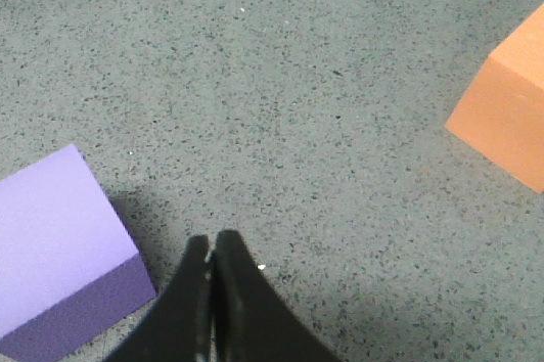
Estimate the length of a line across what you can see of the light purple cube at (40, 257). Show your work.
Physical size ~ 8.1 cm
Opposite edges: (1, 181), (85, 342)
Size in the image = sqrt((85 - 1)**2 + (342 - 181)**2) = 182 px
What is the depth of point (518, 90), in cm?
24.0
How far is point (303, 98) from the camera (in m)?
0.305
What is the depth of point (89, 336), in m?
0.229
